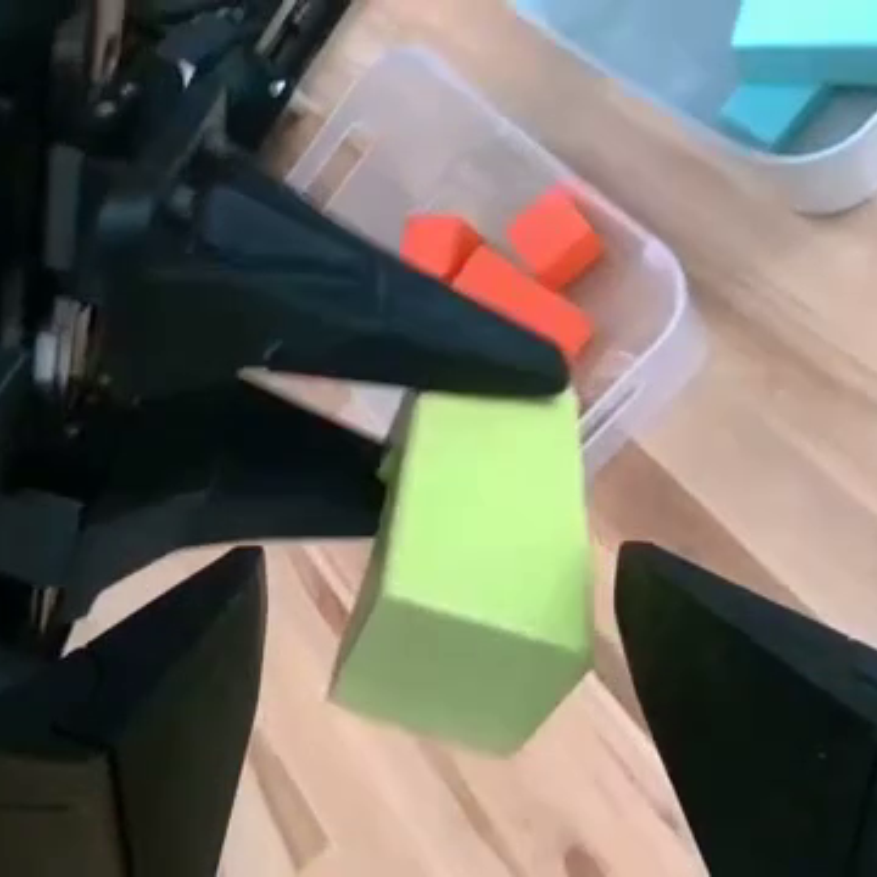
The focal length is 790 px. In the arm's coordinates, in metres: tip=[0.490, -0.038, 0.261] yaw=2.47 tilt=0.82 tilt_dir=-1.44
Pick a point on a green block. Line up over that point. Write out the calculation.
Green block: at (466, 654)
Spot straight below the gripper: (453, 575)
Error right in the image ≈ 0.002 m
Error up in the image ≈ -0.010 m
Image right, in the arm's axes = (cos(yaw), sin(yaw)) = (cos(2.47), sin(2.47)) = (-0.783, 0.622)
Image up, in the arm's axes = (-sin(yaw), cos(yaw)) = (-0.622, -0.783)
Move = error right * image right + error up * image up = 0.002 * (-0.783, 0.622) + (-0.010) * (-0.622, -0.783) = (0.005, 0.009) m
Goal = tip + move = (0.490, -0.038) + (0.005, 0.009) = (0.495, -0.029) m
Length of the move = sqrt(0.005^2 + 0.009^2) = 0.010 m
Already lined up (within 0.02 m)? 0.010 < 0.02, so yes
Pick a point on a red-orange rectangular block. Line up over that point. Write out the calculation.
Red-orange rectangular block: at (493, 281)
Spot straight below the gripper: (453, 575)
Error right in the image ≈ -0.112 m (measured in the arm's xy plane; from this camera angle, the point appears right of the landing spot)
Error up in the image ≈ 0.137 m
Image right, in the arm's axes = (cos(yaw), sin(yaw)) = (cos(2.47), sin(2.47)) = (-0.783, 0.622)
Image up, in the arm's axes = (-sin(yaw), cos(yaw)) = (-0.622, -0.783)
Move = error right * image right + error up * image up = -0.112 * (-0.783, 0.622) + 0.137 * (-0.622, -0.783) = (0.002, -0.177) m
Goal = tip + move = (0.490, -0.038) + (0.002, -0.177) = (0.492, -0.215) m
Length of the move = sqrt(0.002^2 + (-0.177)^2) = 0.177 m
Already lined up (within 0.02 m)? 0.177 >= 0.02, so no
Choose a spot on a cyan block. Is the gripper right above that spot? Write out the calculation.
Cyan block: at (807, 40)
Spot straight below the gripper: (453, 575)
Error right in the image ≈ 0.026 m
Error up in the image ≈ 0.196 m
Image right, in the arm's axes = (cos(yaw), sin(yaw)) = (cos(2.47), sin(2.47)) = (-0.783, 0.622)
Image up, in the arm's axes = (-sin(yaw), cos(yaw)) = (-0.622, -0.783)
Move = error right * image right + error up * image up = 0.026 * (-0.783, 0.622) + 0.196 * (-0.622, -0.783) = (-0.142, -0.137) m
Goal = tip + move = (0.490, -0.038) + (-0.142, -0.137) = (0.348, -0.175) m
Length of the move = sqrt((-0.142)^2 + (-0.137)^2) = 0.197 m
Lined up (within 0.02 m)? 0.197 >= 0.02, so no
